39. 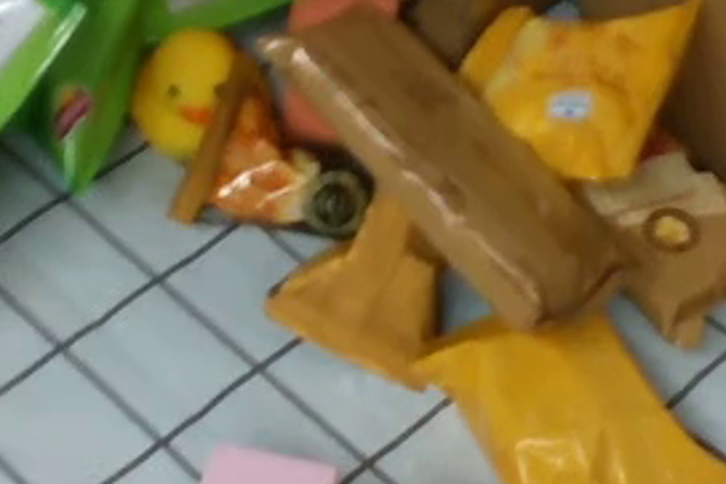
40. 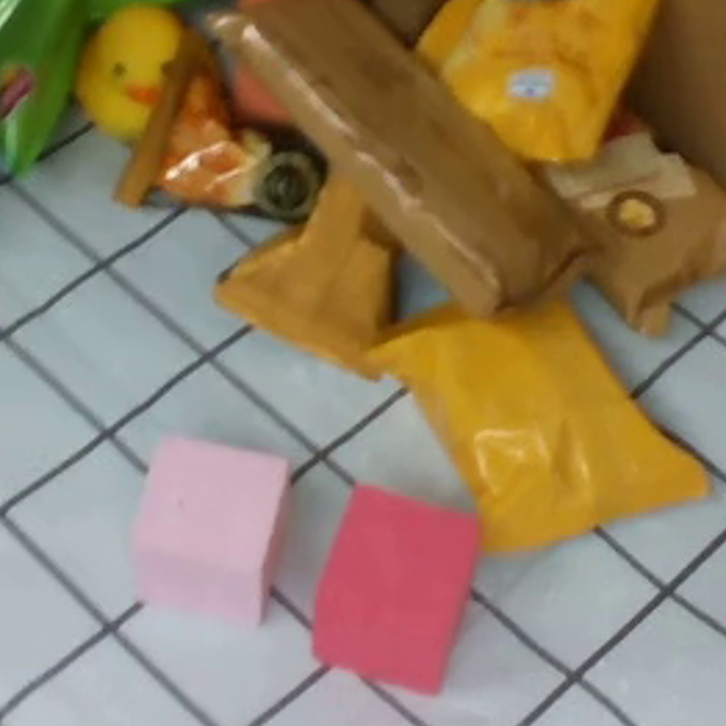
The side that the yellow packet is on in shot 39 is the right.
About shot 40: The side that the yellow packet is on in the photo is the right.
